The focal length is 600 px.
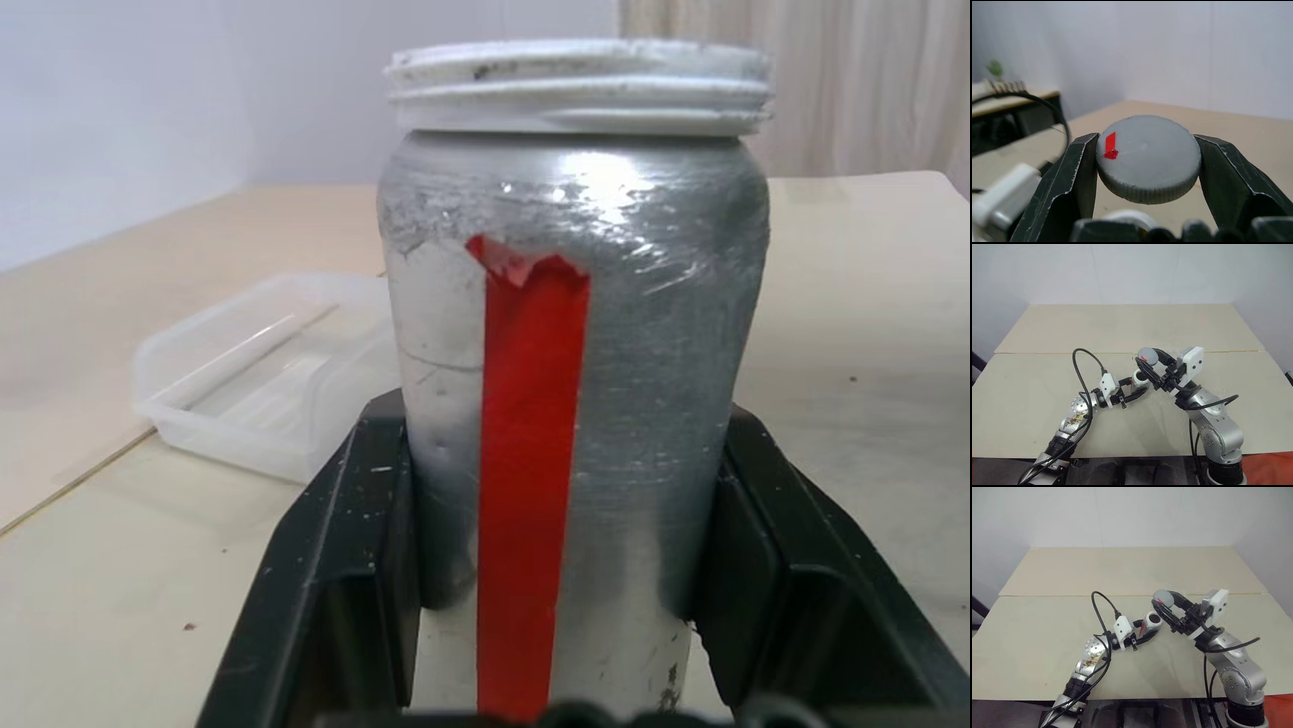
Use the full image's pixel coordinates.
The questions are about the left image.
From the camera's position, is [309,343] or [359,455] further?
[309,343]

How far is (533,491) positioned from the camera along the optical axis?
0.060m

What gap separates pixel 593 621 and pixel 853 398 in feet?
0.709

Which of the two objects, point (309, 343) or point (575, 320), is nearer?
point (575, 320)

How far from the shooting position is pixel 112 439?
0.265 meters

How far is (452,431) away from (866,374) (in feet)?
0.822

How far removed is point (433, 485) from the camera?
0.071m

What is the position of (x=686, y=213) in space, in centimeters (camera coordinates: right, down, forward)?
(1.9, -1.4, 5.6)

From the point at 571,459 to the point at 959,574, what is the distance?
0.162 m

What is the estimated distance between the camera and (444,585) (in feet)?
0.252

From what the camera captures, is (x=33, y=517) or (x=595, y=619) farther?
(x=33, y=517)

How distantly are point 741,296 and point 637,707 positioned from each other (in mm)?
57

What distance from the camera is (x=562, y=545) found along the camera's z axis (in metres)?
0.063

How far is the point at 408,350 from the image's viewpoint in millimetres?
66

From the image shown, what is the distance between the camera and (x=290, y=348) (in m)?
0.324

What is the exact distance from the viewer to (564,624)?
0.070 meters

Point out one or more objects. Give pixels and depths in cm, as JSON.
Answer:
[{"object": "box", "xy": [265, 374], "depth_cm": 30.4}, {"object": "jar", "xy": [569, 411], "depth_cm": 5.8}]

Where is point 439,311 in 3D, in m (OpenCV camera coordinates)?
(-0.004, -0.005, 0.061)
